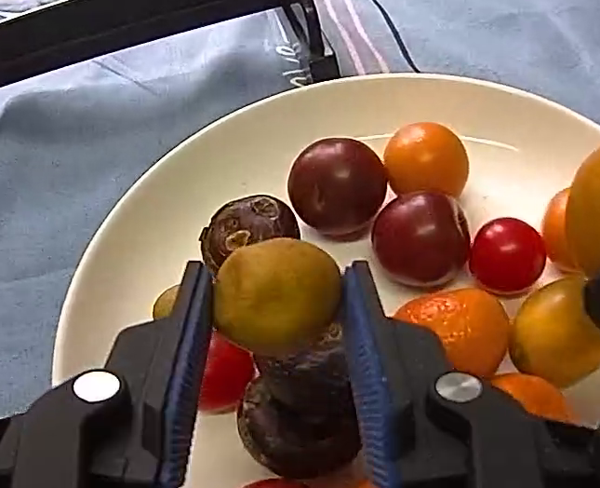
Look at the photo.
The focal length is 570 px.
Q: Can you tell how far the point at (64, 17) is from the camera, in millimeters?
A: 310 mm.
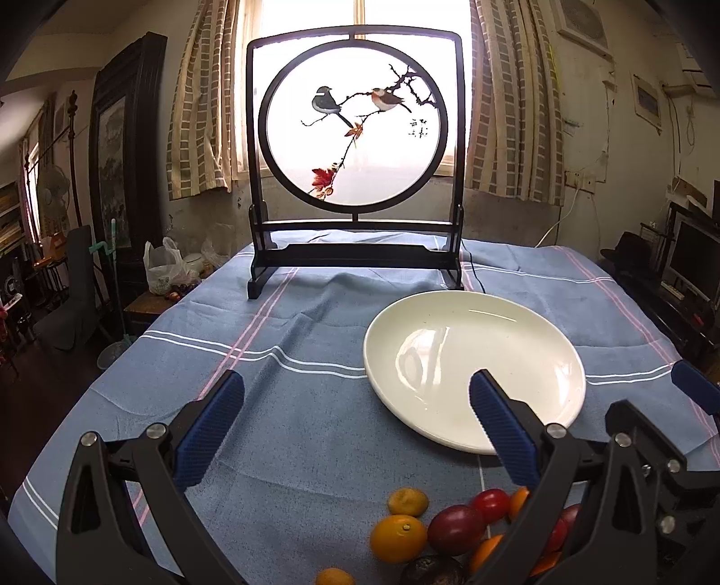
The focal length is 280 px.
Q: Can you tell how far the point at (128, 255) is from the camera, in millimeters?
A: 1121 mm.
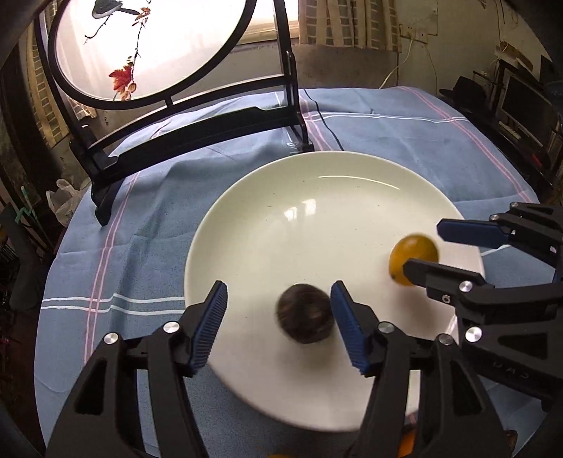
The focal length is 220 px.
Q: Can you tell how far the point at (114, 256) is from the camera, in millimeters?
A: 218 mm.
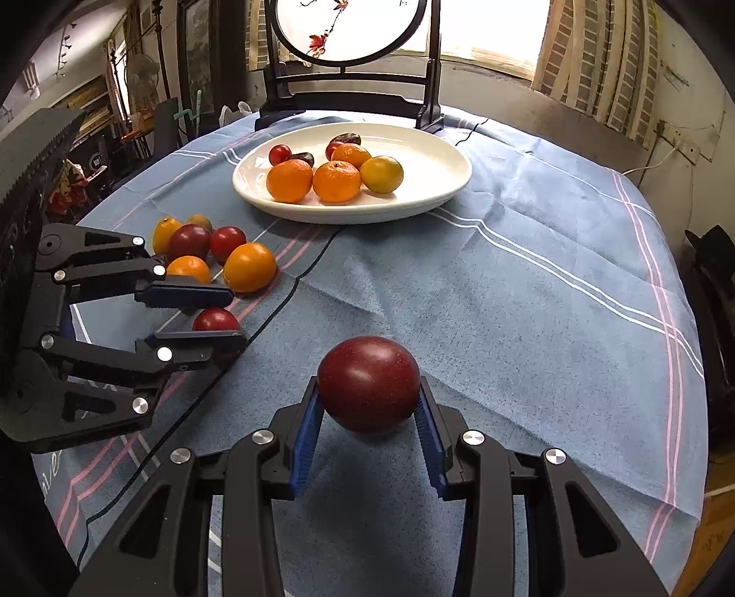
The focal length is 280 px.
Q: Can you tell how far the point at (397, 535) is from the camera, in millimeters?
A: 100 mm.
